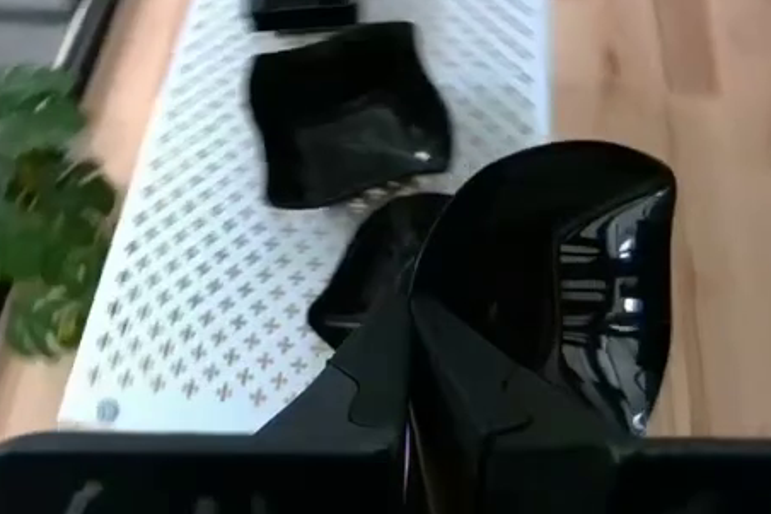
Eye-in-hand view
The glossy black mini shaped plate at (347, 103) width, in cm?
8.6

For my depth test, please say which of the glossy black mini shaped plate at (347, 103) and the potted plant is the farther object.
potted plant

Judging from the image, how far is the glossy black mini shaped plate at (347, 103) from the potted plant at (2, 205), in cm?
23.4

